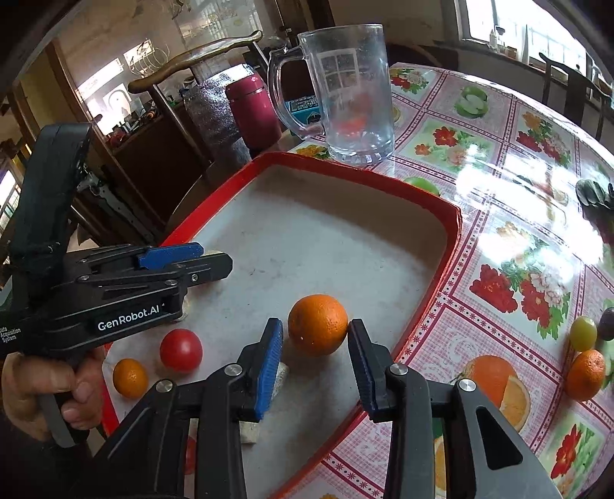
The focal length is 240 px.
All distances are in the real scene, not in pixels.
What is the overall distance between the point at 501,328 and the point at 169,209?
4.114ft

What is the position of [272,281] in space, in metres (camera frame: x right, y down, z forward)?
(-0.030, 0.013, 0.173)

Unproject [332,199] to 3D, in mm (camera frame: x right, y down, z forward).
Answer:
(17, -57, 201)

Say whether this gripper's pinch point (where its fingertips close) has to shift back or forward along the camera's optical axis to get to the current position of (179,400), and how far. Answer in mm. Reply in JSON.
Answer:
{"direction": "back", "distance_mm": 66}

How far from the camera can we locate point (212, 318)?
6.58 inches

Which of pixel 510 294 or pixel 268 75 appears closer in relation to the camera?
pixel 510 294

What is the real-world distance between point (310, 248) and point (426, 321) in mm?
100

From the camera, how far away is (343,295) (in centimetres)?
15.4

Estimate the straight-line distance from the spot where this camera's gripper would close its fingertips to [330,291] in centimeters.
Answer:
3.6

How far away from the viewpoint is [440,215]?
150mm

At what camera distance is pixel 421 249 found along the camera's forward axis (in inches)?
6.15

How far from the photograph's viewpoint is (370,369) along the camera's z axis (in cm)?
8.1

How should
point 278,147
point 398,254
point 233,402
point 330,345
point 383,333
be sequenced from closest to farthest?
point 233,402
point 330,345
point 383,333
point 398,254
point 278,147

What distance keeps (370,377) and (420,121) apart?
315mm

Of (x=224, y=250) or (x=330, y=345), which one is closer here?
(x=330, y=345)

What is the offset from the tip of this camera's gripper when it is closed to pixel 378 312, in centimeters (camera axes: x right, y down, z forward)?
(4.0, -0.6, 1.3)

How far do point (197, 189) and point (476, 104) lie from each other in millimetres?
466

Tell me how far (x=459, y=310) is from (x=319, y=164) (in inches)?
6.55

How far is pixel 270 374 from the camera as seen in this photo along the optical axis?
0.282 feet

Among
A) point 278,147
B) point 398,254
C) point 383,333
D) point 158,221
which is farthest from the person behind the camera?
point 158,221

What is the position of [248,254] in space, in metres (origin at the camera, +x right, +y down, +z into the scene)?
(-0.054, -0.008, 0.193)

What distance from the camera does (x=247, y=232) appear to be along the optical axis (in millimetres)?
207

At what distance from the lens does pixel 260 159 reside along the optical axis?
0.230 meters

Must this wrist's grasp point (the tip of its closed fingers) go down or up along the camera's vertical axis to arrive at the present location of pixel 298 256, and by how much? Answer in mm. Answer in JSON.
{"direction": "up", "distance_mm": 43}

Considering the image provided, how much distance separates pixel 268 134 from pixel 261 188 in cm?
19.3

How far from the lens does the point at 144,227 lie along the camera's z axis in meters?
0.935

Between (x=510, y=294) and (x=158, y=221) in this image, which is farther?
(x=158, y=221)
